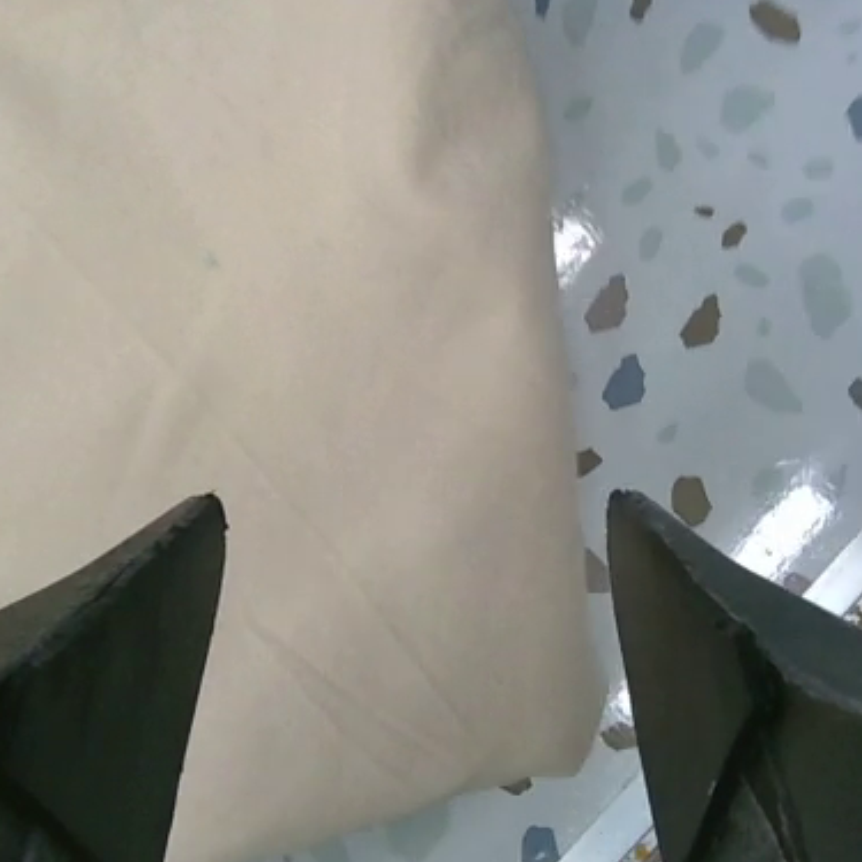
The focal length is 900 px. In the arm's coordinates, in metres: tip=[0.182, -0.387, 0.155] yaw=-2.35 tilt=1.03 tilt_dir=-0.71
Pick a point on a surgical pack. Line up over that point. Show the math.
Surgical pack: pixel (157, 217)
Where the gripper would land: (463, 516)
Error right in the picture: about -0.082 m
Error up in the picture: about 0.079 m
Picture right, in the arm's axes = (cos(yaw), sin(yaw)) = (cos(-2.35), sin(-2.35)) = (-0.703, -0.711)
Picture up, in the arm's axes = (-sin(yaw), cos(yaw)) = (0.711, -0.703)
Move = error right * picture right + error up * picture up = -0.082 * (-0.703, -0.711) + 0.079 * (0.711, -0.703) = (0.114, 0.003) m
New position = tip + move = (0.182, -0.387) + (0.114, 0.003) = (0.296, -0.384) m
Distance to move = sqrt(0.114^2 + 0.003^2) = 0.114 m
Already lined up (within 0.02 m)? 0.114 >= 0.02, so no
